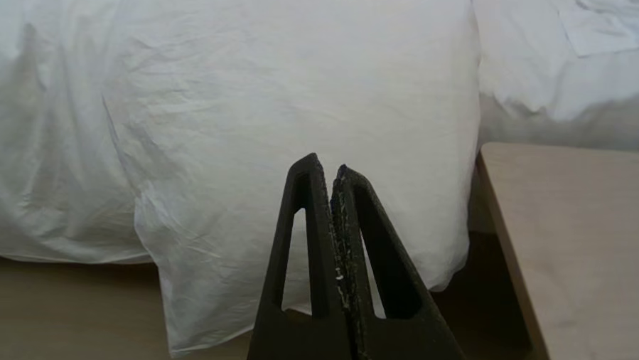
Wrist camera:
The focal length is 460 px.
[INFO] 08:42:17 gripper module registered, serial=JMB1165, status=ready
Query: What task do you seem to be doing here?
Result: Possibly making a bed
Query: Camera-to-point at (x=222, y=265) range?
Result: 20.0 inches
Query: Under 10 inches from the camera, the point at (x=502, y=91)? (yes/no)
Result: no
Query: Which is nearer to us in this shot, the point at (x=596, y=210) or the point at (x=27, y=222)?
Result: the point at (x=596, y=210)
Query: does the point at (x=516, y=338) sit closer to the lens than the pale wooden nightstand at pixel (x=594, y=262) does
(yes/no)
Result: no
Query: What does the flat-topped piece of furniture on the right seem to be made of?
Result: It seems to be made of light-coloured wood.
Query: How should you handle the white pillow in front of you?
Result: Pinch a loose edge or corner of its fabric gently and lift it slowly so the cloth doesn't snag or tear.
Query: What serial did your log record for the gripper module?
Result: The log recorded the serial JMB1165.
